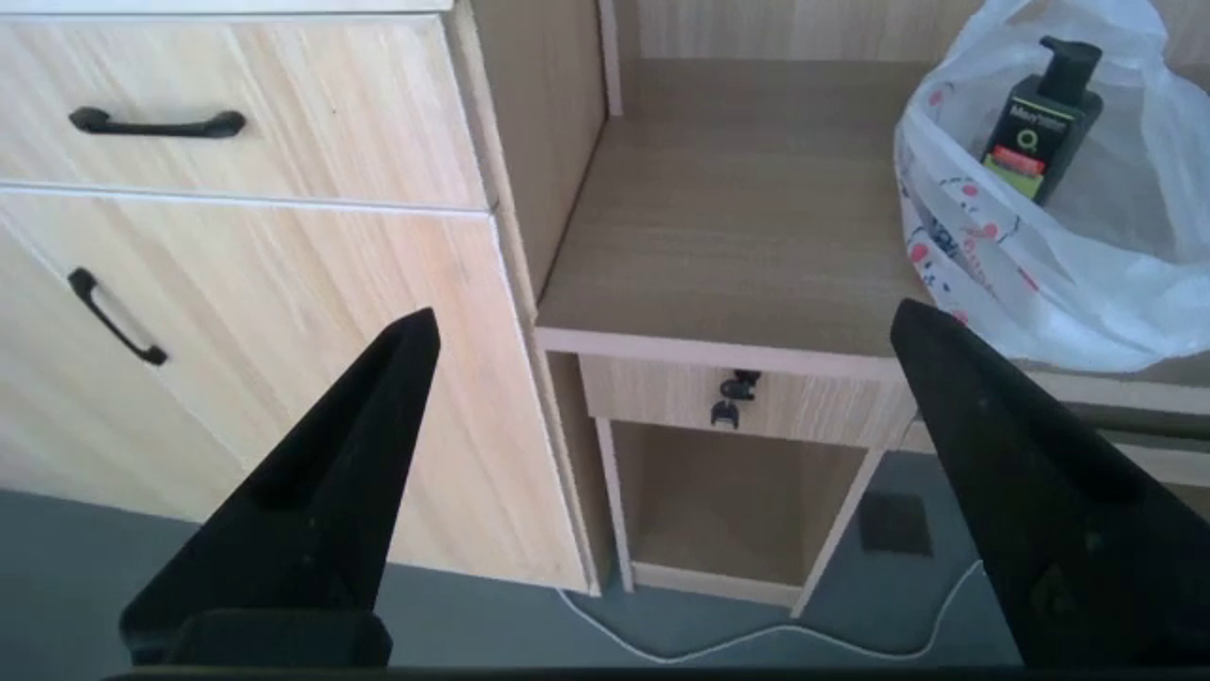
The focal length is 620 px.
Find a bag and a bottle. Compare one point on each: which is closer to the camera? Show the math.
Bag: pixel (1072, 280), depth: about 36.7 cm
Bottle: pixel (1052, 106), depth: about 47.2 cm
Comparison: 36.7 < 47.2
Closer to the camera: bag
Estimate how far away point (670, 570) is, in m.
0.905
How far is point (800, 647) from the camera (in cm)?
95.0
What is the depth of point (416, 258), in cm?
45.3
